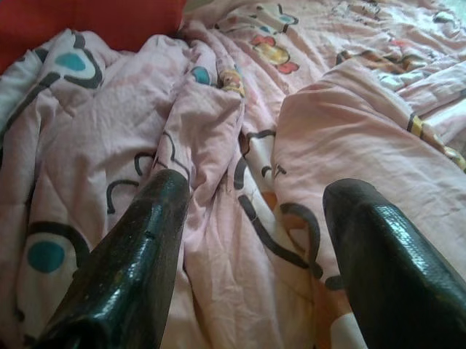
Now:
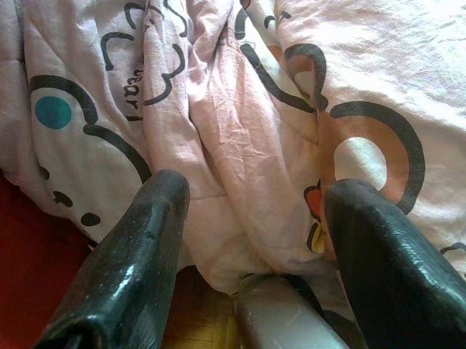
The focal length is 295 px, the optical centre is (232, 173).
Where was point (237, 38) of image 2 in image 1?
[235, 187]
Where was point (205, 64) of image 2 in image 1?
[204, 209]
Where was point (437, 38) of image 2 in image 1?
[421, 215]
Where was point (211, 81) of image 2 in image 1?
[208, 230]
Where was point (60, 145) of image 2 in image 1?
[44, 289]
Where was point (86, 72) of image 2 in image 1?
[87, 219]
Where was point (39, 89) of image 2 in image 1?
[38, 234]
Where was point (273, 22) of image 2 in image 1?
[270, 172]
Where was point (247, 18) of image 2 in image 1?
[246, 167]
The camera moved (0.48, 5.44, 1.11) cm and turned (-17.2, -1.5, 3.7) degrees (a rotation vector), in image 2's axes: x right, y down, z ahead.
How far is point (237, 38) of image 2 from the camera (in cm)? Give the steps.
Match in image 1: (235, 187)
Lens distortion: small
Without the rotation = (235, 187) rotated by (17.2, 1.5, -3.7) degrees = (241, 96)
Parallax in y = 96 - 38 = 58 px
Pixels from centre = 96 - 173 = -77 px
Depth = (focal length · move down - pixels from centre · move ahead) / parallax = (295 · 5.44 - (-77) · 1.11) / 58 = (1604.8 - (-85.47)) / 58 = 1690.27 / 58 = 29.1 cm
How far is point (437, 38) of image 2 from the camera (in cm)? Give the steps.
Match in image 1: (421, 215)
Lens distortion: small
Without the rotation = (421, 215) rotated by (17.2, 1.5, -3.7) degrees = (433, 113)
Parallax in y = 113 - 38 = 75 px
Pixels from centre = 113 - 173 = -60 px
Depth = (focal length · move down - pixels from centre · move ahead) / parallax = (295 · 5.44 - (-60) · 1.11) / 75 = (1604.8 - (-66.6)) / 75 = 1671.4 / 75 = 22.3 cm
